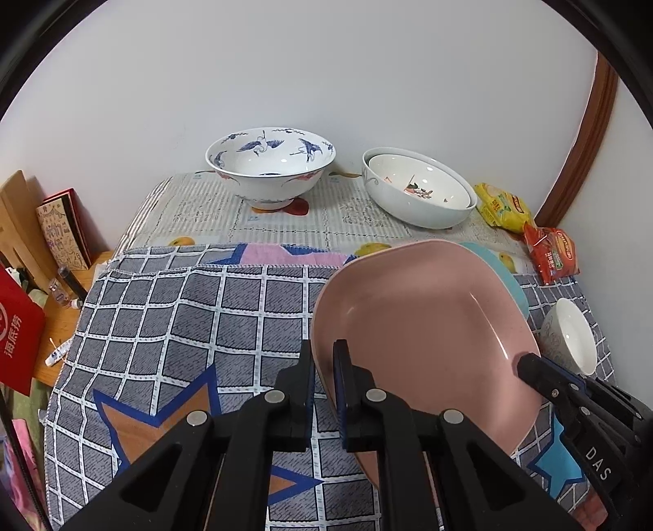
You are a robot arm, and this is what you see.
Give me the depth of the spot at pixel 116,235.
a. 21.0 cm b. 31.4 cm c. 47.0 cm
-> c
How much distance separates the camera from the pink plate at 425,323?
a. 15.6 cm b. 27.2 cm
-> a
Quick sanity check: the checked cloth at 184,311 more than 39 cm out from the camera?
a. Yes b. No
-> b
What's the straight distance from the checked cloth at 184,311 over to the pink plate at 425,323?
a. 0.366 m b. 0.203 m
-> b
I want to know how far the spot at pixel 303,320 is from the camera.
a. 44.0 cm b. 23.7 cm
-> b
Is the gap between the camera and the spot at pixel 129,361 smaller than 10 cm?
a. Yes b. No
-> b
